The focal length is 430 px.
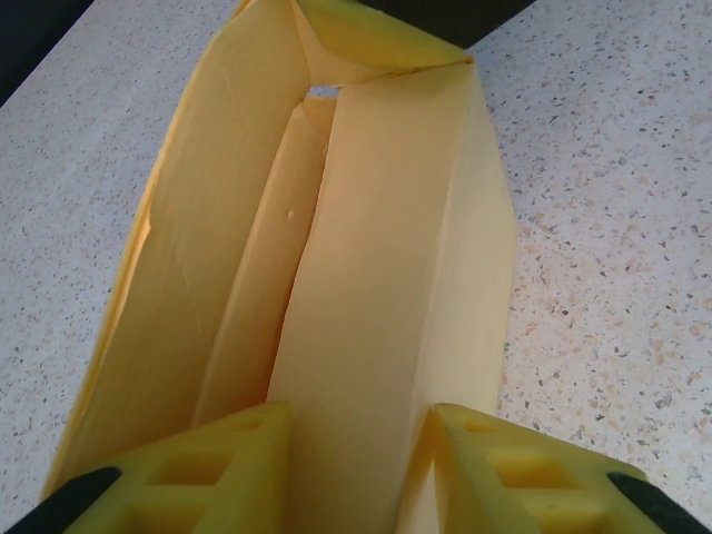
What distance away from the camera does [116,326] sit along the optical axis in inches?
2.85

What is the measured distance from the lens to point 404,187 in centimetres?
9.8

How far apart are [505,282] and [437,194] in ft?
0.288

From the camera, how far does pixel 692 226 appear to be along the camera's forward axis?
169 mm

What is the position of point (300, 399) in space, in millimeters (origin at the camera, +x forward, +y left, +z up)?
(92, 12, -28)

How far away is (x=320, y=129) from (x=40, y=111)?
0.410 m

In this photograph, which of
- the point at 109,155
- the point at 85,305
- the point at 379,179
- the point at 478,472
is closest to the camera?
the point at 478,472

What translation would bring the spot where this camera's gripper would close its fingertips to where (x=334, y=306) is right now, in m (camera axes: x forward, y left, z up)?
(0.003, 0.006, 0.025)

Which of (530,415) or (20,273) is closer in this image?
(530,415)

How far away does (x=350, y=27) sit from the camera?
0.283ft

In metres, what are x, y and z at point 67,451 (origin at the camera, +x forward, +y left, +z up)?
(0.066, 0.044, -0.028)

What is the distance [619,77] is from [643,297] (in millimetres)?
109

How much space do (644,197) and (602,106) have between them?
5.1 cm

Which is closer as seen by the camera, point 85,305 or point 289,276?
point 289,276

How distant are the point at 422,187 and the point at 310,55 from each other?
44mm

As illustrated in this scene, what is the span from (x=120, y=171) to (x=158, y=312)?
0.285 m

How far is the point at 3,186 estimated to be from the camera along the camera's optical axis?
37.2 cm

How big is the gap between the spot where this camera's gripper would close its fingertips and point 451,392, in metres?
0.027

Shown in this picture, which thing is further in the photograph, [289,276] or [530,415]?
[530,415]

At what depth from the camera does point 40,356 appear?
0.905 ft

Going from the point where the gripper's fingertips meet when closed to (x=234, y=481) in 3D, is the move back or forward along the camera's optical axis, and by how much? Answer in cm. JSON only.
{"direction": "back", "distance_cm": 3.3}

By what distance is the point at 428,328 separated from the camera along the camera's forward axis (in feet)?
0.291

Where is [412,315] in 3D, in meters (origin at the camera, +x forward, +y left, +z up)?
(0.090, -0.012, -0.010)

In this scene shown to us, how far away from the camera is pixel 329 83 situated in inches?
4.44

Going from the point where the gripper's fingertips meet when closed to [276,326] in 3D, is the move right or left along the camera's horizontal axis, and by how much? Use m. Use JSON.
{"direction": "left", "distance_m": 0.021}

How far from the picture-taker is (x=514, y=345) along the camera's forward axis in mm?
177

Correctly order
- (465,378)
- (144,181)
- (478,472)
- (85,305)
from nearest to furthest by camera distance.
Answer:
(478,472)
(465,378)
(85,305)
(144,181)
